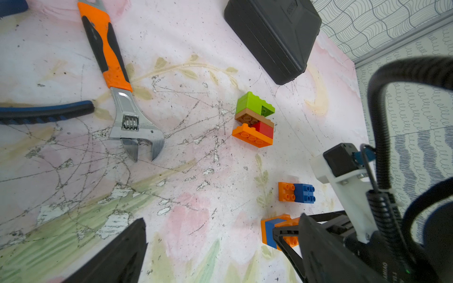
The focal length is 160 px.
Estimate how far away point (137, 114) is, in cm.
18.6
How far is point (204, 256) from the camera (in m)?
0.20
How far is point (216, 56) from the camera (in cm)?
28.2
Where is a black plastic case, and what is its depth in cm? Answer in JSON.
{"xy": [276, 27], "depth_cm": 28.4}
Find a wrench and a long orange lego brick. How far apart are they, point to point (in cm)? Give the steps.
Wrench: at (132, 127), depth ≈ 18.0 cm
Long orange lego brick: at (247, 134), depth ≈ 25.3 cm
Difference across the image ≈ 14.2 cm
Depth difference = 25.3 - 18.0 = 7.3 cm
Straight-line distance = √(difference across the image² + depth difference²) = √(14.2² + 7.3²) = 16.0 cm
